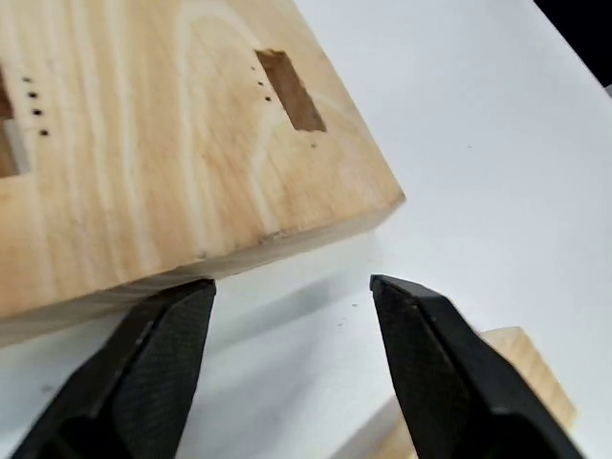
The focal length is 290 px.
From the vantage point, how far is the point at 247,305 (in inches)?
4.21

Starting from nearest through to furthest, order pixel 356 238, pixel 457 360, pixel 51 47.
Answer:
1. pixel 457 360
2. pixel 51 47
3. pixel 356 238

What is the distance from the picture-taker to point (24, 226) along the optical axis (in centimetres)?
6.9

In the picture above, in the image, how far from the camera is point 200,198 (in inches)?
3.41

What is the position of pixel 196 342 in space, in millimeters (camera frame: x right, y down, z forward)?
(-29, 25, 79)

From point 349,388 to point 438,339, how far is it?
60 millimetres

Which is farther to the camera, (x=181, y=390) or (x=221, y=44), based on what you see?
(x=221, y=44)

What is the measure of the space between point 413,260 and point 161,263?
109 mm

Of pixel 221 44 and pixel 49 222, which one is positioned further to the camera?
pixel 221 44

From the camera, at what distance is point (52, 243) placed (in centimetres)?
7.0

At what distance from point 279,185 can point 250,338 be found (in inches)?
2.19

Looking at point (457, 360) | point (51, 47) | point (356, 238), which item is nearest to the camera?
point (457, 360)

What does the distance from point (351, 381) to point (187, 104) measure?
0.115m

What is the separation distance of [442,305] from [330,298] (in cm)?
5.5

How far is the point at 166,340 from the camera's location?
6.6 centimetres

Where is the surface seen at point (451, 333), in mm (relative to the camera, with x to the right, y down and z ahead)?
(32, 18, 62)

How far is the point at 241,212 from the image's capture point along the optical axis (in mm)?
90

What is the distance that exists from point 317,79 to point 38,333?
0.136m

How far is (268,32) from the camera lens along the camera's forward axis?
0.413 ft

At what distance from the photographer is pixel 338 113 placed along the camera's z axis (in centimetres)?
12.4

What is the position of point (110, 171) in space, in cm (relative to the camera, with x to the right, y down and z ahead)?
(-5.3, -2.1, 8.0)

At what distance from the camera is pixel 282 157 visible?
0.104 metres

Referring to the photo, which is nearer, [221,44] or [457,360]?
[457,360]
